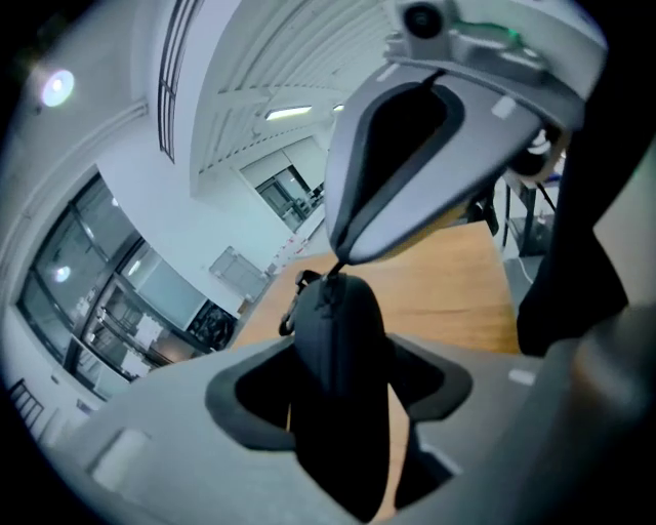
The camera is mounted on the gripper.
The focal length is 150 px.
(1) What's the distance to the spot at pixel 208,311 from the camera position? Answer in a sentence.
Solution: It's about 7.9 ft away.
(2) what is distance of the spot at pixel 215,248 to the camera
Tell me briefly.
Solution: Approximately 7.8 ft.
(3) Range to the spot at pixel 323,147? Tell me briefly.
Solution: Roughly 14.0 ft.
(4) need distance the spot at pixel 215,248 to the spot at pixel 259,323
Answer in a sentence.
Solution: I get 8.3 ft.
